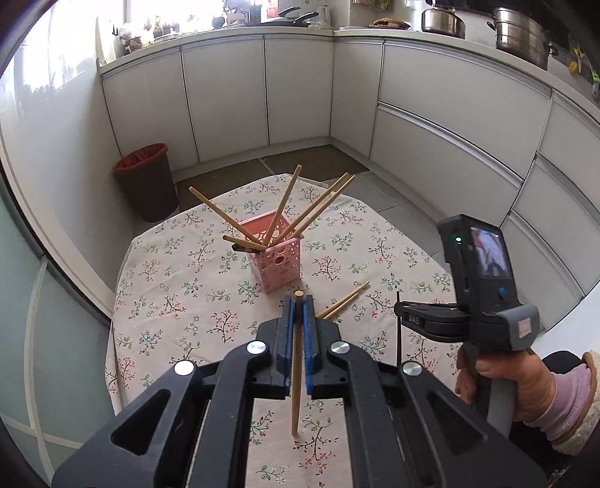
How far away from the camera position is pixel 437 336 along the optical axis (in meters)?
0.141

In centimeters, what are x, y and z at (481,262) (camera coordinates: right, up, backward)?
(12.9, -1.2, -12.7)

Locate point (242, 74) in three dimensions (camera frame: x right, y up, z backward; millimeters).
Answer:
(-282, 835, -870)

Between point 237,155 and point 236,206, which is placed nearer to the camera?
point 236,206

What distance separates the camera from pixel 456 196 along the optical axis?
726 millimetres

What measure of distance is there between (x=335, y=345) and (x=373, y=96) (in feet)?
3.797

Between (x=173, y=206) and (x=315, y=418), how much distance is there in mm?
1026

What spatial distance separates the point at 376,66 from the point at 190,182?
43.83 inches

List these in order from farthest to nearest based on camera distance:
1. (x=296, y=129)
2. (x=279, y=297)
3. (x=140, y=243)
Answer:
(x=296, y=129) → (x=140, y=243) → (x=279, y=297)

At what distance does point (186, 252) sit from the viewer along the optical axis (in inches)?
17.15

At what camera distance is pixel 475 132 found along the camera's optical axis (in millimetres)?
540

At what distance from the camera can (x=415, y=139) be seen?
802 mm

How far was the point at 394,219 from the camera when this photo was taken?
36.28 inches

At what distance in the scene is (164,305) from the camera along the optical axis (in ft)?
1.156

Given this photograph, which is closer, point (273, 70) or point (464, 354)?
point (464, 354)

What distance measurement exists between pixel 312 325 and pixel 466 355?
0.457ft

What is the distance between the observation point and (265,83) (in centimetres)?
95.9
